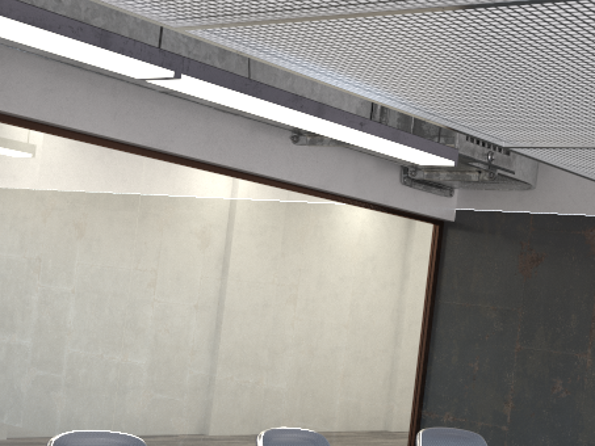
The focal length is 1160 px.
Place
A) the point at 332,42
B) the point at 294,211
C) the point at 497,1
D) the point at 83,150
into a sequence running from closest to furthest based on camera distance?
the point at 497,1
the point at 332,42
the point at 83,150
the point at 294,211

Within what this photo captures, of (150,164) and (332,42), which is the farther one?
(150,164)

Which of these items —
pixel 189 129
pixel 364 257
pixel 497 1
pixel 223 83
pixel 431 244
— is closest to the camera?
pixel 497 1

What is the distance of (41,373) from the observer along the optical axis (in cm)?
641

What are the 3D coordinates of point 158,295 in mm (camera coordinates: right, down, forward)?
(-833, 440, 7039)

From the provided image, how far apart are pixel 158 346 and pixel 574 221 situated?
3337 mm

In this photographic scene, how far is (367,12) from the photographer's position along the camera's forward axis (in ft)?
8.42

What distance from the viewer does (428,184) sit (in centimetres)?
885

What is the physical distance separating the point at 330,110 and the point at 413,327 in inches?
162

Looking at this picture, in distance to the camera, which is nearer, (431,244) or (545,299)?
(545,299)

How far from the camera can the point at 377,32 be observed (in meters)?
2.82

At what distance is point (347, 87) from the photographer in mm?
3490

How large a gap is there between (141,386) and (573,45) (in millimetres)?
4757

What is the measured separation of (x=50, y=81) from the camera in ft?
20.5

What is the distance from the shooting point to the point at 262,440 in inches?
167

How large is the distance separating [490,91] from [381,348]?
560cm

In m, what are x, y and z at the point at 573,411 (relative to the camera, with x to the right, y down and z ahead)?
(2.01, 1.37, 8.34)

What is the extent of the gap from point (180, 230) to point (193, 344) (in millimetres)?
725

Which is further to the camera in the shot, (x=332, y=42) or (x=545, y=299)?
(x=545, y=299)

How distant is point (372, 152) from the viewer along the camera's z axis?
24.9 feet

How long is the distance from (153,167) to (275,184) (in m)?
1.05

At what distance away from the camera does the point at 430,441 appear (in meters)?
5.04

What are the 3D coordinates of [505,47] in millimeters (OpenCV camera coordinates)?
(499, -421, 2804)
